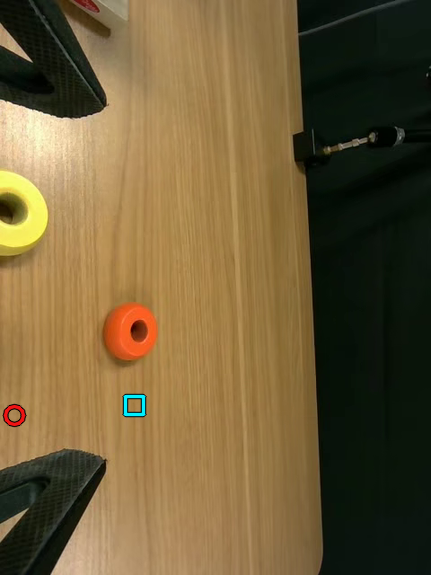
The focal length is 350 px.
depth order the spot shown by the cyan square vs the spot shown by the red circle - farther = spot shown by the cyan square
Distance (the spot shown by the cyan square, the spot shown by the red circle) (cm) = 9.6
